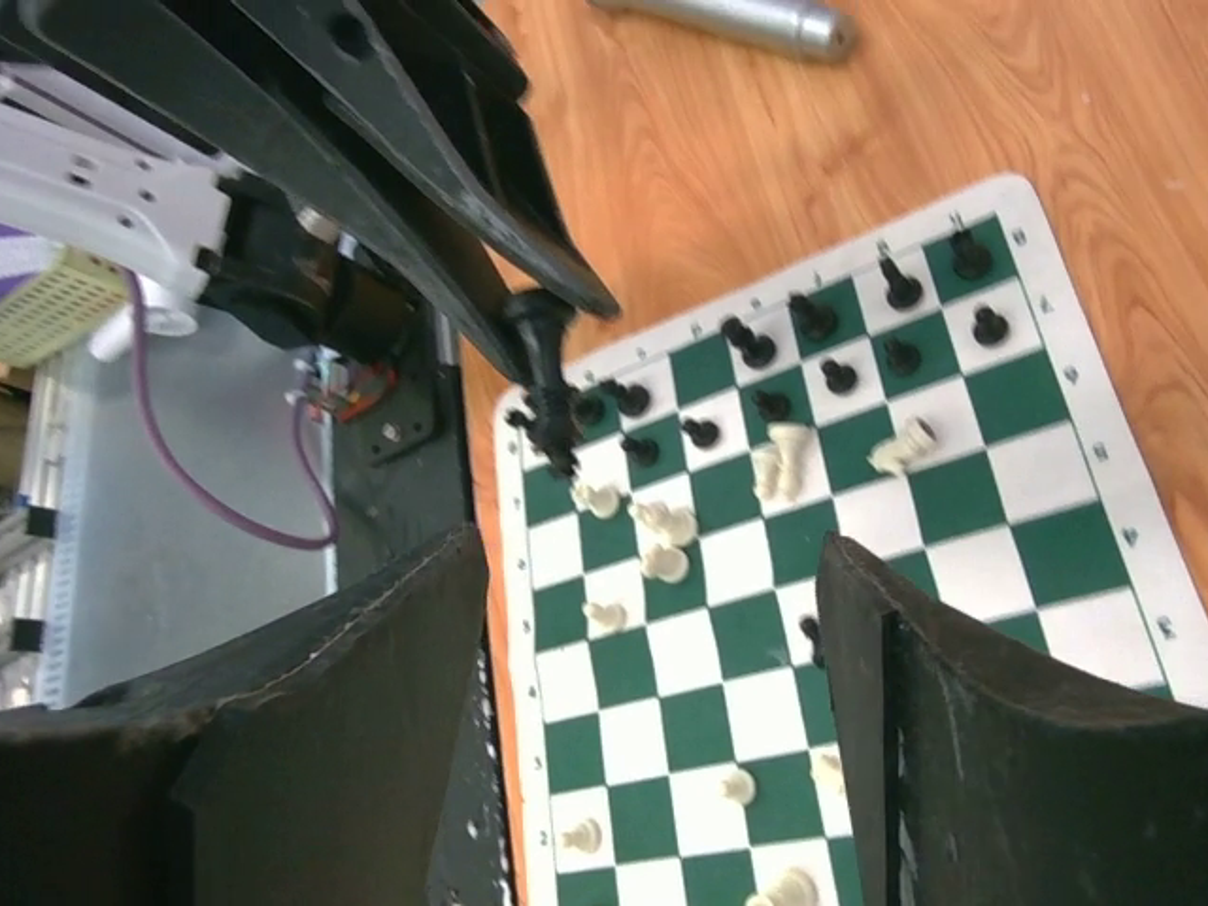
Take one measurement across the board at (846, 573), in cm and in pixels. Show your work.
Real span ≈ 33.6 cm
Opposite edges: (515, 720), (1135, 447)
Span in pixels = √((1135 - 515)² + (720 - 447)²) = 677 px
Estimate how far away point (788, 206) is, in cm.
45.3
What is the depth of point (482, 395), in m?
0.534
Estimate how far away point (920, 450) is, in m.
0.368
